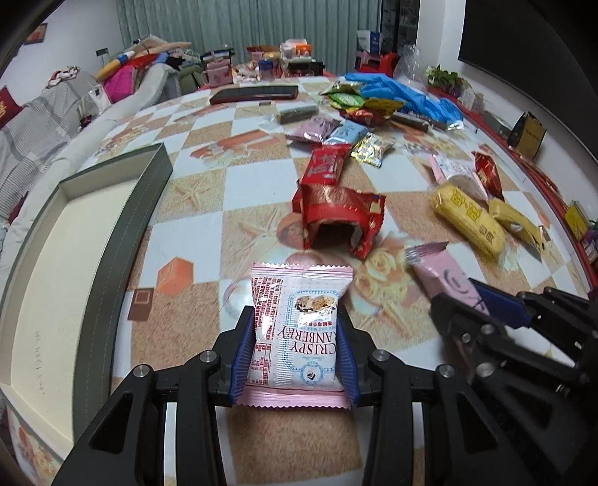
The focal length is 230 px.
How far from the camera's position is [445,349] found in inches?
4.28

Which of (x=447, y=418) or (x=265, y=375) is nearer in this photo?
(x=447, y=418)

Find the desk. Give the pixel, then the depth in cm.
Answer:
[232, 179], 19.7 cm

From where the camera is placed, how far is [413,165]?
0.689 feet

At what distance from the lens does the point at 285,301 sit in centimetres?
11.2

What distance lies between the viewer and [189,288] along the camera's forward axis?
13.7cm

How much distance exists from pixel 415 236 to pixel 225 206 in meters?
0.150

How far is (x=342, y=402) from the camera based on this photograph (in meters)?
0.090

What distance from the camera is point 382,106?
0.242 m

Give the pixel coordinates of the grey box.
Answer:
[75,239]

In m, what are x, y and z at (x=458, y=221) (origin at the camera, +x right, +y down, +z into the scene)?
(0.133, -0.028, 0.150)

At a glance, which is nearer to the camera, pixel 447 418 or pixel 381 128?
pixel 447 418

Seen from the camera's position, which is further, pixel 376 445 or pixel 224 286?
pixel 224 286

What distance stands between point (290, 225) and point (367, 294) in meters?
0.071

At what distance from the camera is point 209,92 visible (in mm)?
386

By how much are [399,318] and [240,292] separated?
0.319 ft

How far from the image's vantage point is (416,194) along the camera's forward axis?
183 millimetres

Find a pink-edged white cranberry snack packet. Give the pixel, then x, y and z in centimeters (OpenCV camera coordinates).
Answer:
(295, 329), at (0.1, 3.4, 10.2)

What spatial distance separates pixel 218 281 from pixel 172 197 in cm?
10.6

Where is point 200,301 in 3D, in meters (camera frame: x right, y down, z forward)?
(-0.057, 0.028, 0.132)
